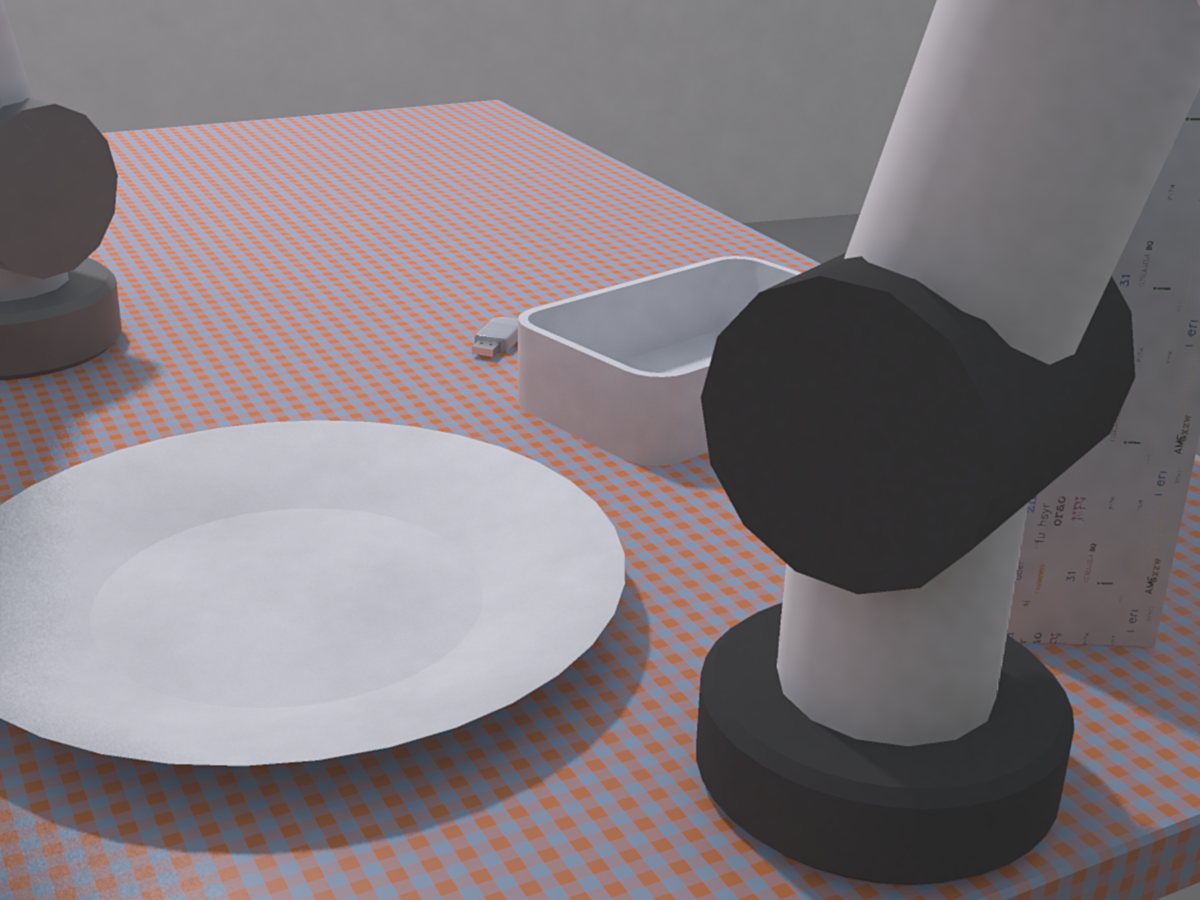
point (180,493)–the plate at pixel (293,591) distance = 9.0 centimetres
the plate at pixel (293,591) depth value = 58.5 centimetres
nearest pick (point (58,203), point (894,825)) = point (894,825)
